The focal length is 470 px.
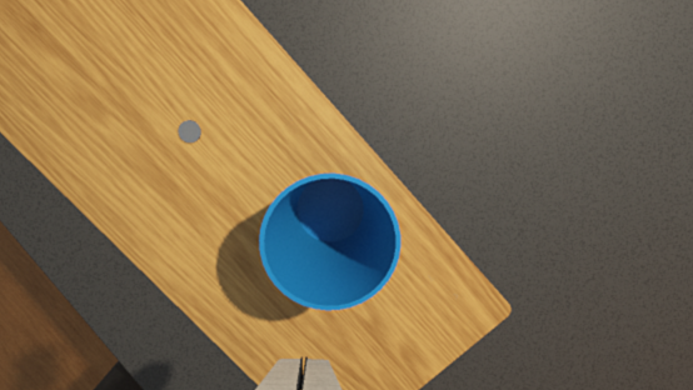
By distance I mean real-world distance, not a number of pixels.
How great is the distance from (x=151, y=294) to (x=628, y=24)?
449mm

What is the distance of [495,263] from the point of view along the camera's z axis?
15.85 inches

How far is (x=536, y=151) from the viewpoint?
387 mm

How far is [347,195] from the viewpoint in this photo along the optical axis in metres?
0.383

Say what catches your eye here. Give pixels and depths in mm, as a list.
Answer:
- coin [189, 131]: 372 mm
- cup [329, 241]: 390 mm

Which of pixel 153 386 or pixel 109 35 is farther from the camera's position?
pixel 153 386

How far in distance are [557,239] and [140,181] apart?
1.154 ft

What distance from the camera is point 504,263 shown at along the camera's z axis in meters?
0.403

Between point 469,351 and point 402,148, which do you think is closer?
point 402,148

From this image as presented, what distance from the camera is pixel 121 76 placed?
36.5cm

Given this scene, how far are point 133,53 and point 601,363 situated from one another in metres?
0.477

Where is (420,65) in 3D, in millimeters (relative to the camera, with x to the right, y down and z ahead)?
(60, -104, 372)

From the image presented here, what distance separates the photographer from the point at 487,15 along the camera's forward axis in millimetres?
367

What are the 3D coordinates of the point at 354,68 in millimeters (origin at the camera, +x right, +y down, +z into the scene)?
(7, -101, 370)

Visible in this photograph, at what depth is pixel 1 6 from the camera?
1.158 ft

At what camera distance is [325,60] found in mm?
369

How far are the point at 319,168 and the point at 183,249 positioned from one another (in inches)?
5.25

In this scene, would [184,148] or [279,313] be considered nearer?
[184,148]
